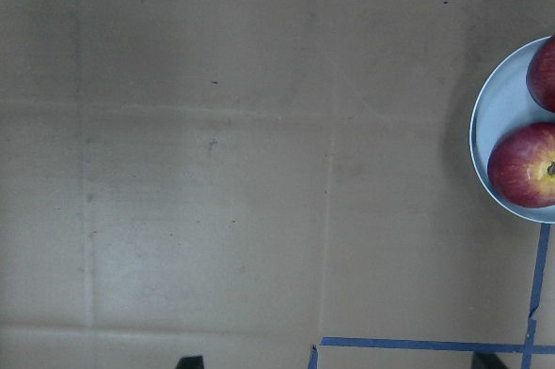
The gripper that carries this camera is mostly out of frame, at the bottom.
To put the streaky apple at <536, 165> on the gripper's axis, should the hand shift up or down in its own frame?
To aim directly at the streaky apple at <536, 165>, the end effector must shift, in its own frame, up.
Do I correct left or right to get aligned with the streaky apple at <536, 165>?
To bring the tool in line with the streaky apple at <536, 165>, nudge it right.
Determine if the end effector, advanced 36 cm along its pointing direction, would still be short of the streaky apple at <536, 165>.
nope
